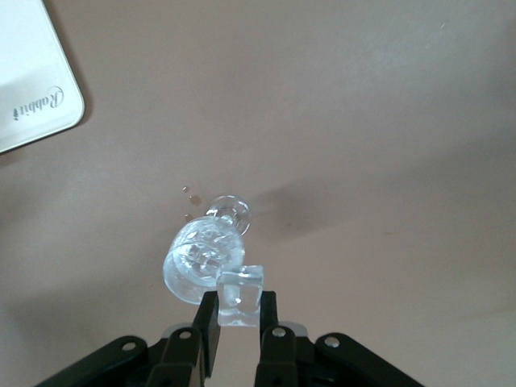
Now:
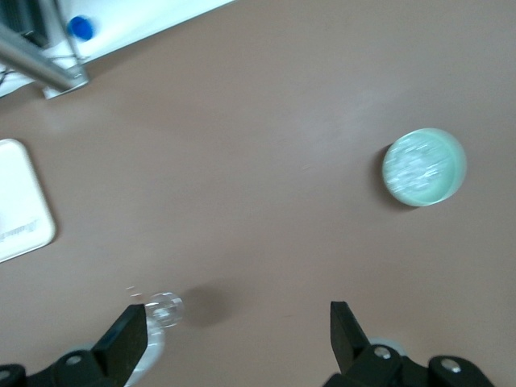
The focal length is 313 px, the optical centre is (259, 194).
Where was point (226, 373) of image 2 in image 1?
[303, 297]
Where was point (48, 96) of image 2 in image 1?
out of view
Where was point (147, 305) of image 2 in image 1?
[206, 211]
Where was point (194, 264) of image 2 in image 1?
[271, 160]
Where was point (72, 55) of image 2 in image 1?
out of view
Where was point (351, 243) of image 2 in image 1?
[492, 139]
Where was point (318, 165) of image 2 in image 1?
[463, 20]
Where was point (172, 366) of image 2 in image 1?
hidden
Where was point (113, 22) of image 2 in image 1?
out of view
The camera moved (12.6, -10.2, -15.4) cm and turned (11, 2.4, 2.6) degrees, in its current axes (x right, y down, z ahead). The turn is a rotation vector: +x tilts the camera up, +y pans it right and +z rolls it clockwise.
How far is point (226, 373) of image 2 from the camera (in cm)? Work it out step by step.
In image 1: (303, 297)
Lens distortion: small
Without the rotation = (303, 297) rotated by (-11, -2.4, -2.6) degrees = (299, 366)
Shift in x = 299 - 226 = 73 px
Pixels from centre = 299 - 259 = 40 px
Depth = (focal length * move right - pixels from centre * move ahead) / shift = (313 * 12.6 - 40 * (-15.4)) / 73 = (3943.8 - (-616)) / 73 = 4559.8 / 73 = 62.5 cm
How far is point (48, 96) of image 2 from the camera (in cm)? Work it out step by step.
In image 1: out of view, so can't triangulate
Depth ≈ 61.6 cm
